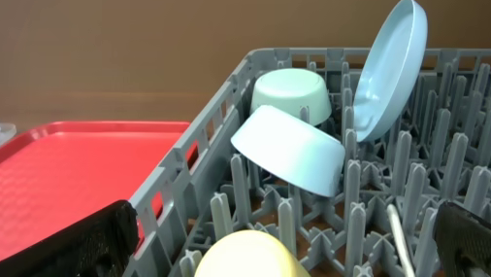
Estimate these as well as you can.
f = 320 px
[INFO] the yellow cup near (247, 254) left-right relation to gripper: left
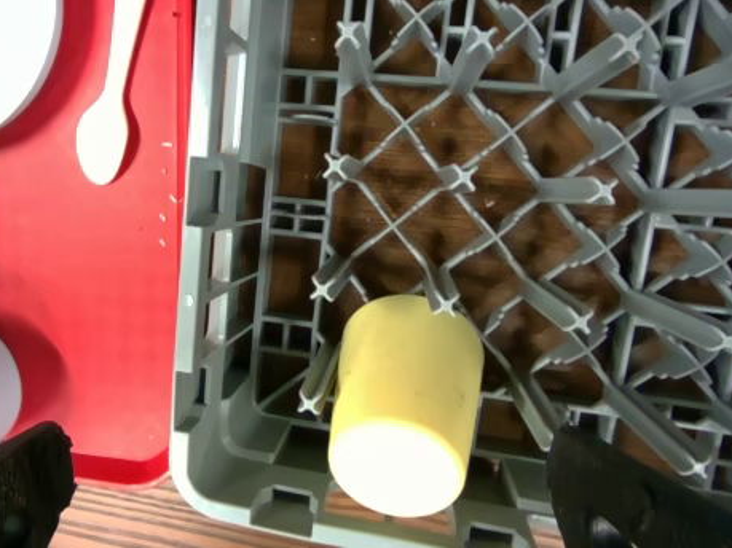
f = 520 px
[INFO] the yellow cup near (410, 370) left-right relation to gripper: right
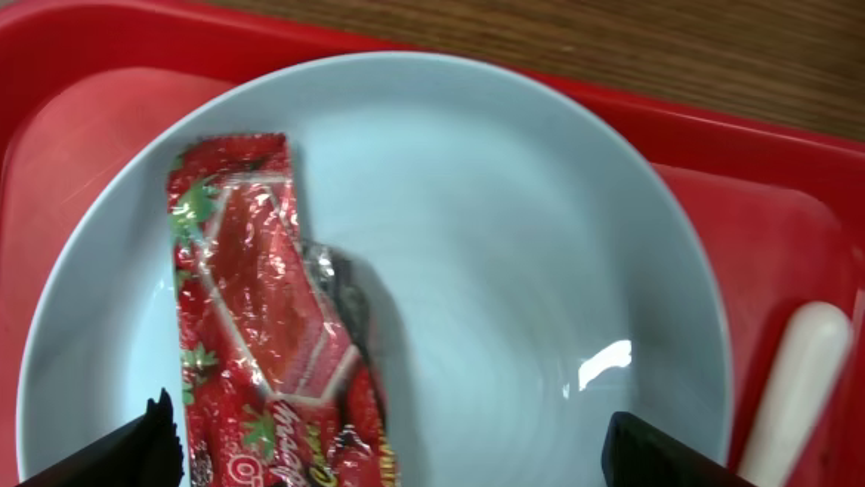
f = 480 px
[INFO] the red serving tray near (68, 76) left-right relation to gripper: left
